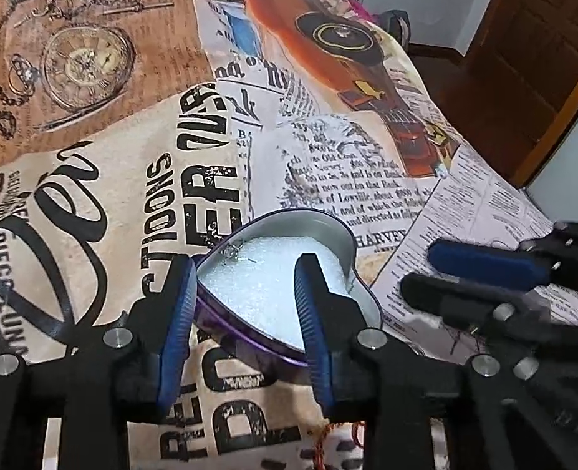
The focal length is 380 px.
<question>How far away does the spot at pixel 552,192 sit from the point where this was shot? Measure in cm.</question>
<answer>About 109.8 cm.</answer>
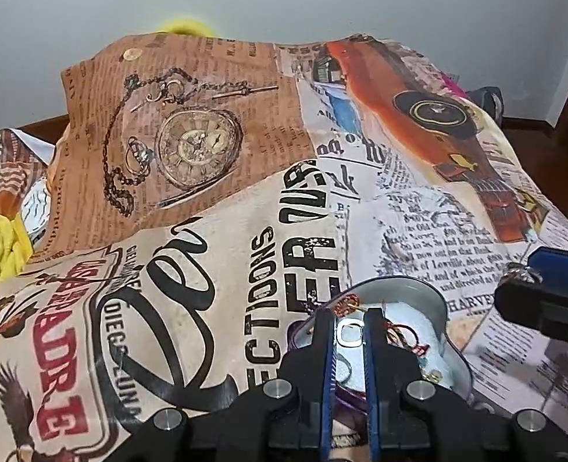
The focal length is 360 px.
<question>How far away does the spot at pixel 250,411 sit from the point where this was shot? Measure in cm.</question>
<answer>About 7.5 cm.</answer>
